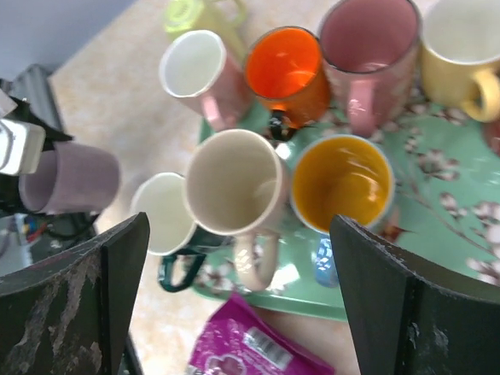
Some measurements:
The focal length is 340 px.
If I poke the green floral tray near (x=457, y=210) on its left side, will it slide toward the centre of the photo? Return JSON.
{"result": "no"}
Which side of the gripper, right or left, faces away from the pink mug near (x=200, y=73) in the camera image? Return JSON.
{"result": "right"}
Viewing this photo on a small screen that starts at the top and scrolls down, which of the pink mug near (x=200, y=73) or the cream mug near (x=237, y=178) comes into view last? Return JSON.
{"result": "the cream mug"}
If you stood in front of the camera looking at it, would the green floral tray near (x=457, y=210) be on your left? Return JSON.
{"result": "yes"}
